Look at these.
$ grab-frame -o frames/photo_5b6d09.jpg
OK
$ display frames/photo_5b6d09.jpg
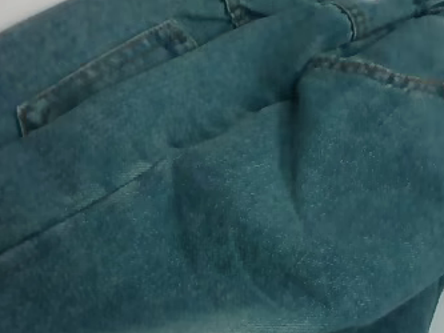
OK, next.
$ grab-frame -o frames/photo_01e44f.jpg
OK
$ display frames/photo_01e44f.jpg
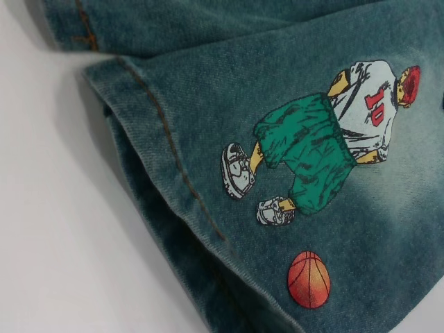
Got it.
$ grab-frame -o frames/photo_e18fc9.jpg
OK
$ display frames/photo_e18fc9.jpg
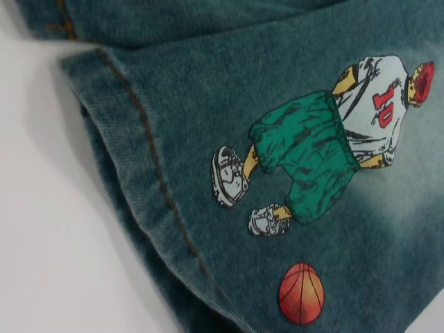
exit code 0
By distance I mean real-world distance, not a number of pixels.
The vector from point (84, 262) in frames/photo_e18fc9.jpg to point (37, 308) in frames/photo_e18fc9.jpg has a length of 2 cm.
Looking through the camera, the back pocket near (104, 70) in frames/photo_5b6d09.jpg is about 34 cm away.
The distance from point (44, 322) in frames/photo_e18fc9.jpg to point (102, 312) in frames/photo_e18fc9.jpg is 2 cm.
